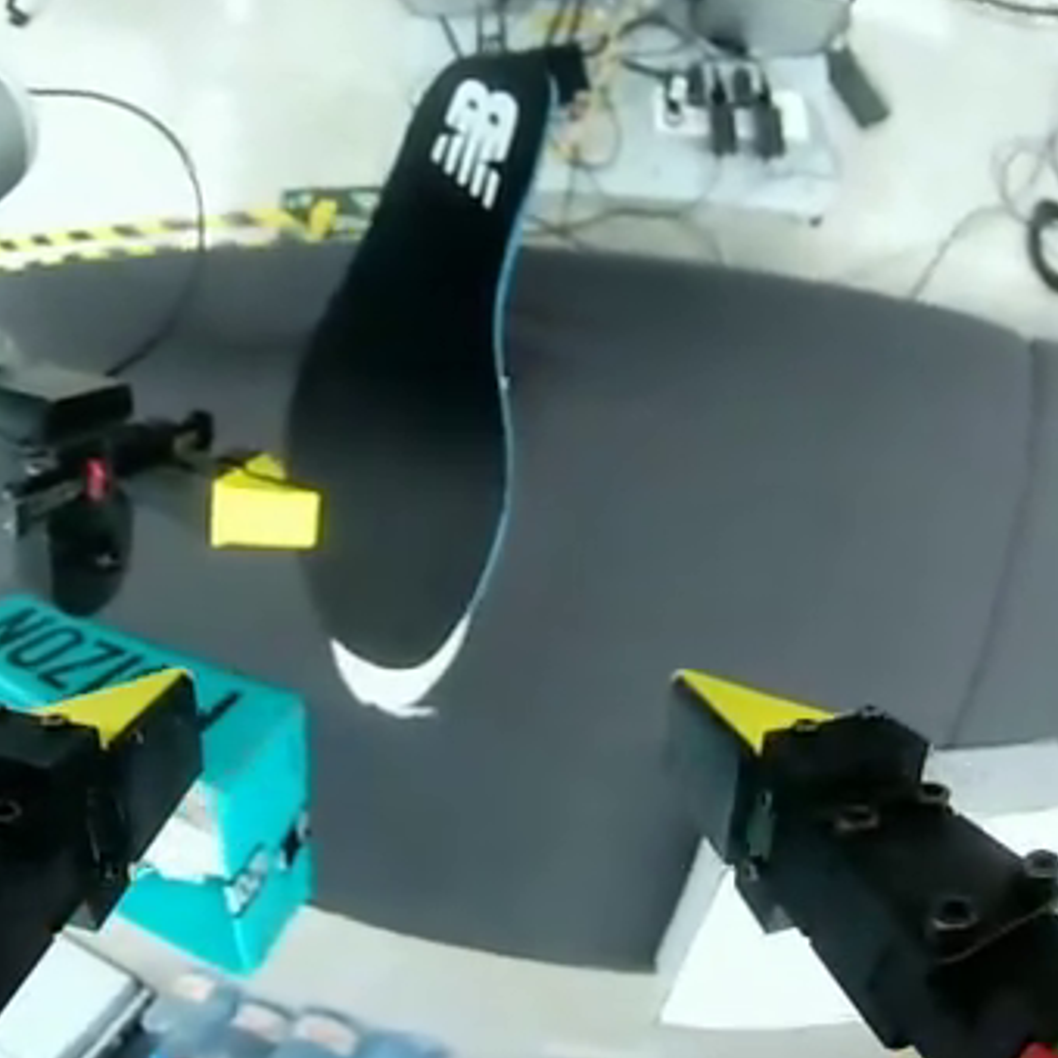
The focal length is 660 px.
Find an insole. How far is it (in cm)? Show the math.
Location: (396, 402)
Endpoints: (317, 328), (501, 362)
Size in pixels = √((501 - 317)² + (362 - 328)²) = 187 px
Actual size ≈ 7.1 cm
Depth = focal length · actual size / size in pixels = 660 · 7.1 / 187 = 25.1 cm
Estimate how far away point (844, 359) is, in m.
0.413
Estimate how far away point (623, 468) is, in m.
0.468
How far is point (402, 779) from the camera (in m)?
0.555
